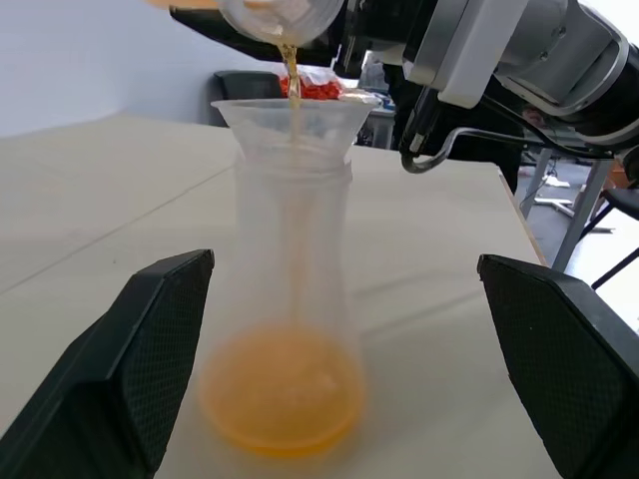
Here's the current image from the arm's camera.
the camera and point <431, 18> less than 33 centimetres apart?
Yes
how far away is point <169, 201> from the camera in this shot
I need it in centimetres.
The distance between the lens and point <169, 201> is 44.8 centimetres.
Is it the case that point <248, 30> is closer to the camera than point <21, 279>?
Yes
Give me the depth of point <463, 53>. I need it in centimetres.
Along the camera's viewing axis, point <463, 53> is 13.5 centimetres out.
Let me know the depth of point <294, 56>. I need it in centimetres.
The depth of point <294, 56> is 16.7 centimetres.
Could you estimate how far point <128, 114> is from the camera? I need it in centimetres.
Relative to the camera, point <128, 114> sits at a depth of 81.3 centimetres.
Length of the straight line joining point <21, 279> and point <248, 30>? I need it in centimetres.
From point <21, 279> to point <248, 30> it is 25.9 centimetres.
